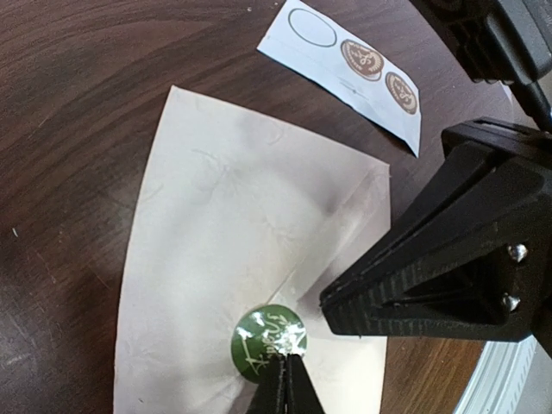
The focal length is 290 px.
Estimate depth: pixel (241, 330). Reply in plain English. Answer: Looking through the camera, pixel (241, 330) is about 9.3 centimeters away.
how far between pixel (516, 272) and pixel (410, 35)
Reply in plain English. Answer: The distance of pixel (516, 272) from pixel (410, 35) is about 24.4 centimeters.
What's the camera's distance to pixel (516, 272)? Reply in plain English. Answer: The scene depth at pixel (516, 272) is 6.6 centimeters.
Which one is more in the foreground, pixel (177, 397) or pixel (410, 35)? Reply in plain English. Answer: Checking pixel (177, 397) against pixel (410, 35), the one with less depth is pixel (177, 397).
Distance from pixel (165, 26) to pixel (241, 330)? Reply in plain English. Answer: The direct distance between pixel (241, 330) and pixel (165, 26) works out to 13.1 centimeters.
From this vantage point, how far off is pixel (379, 267)? Reply in plain English. Answer: Measured from the camera, pixel (379, 267) is 8.2 centimeters away.
Which one is less deep in the scene, pixel (165, 26) or pixel (522, 103)? Reply in plain English. Answer: Depth-wise, of pixel (165, 26) and pixel (522, 103), the nearer is pixel (522, 103).
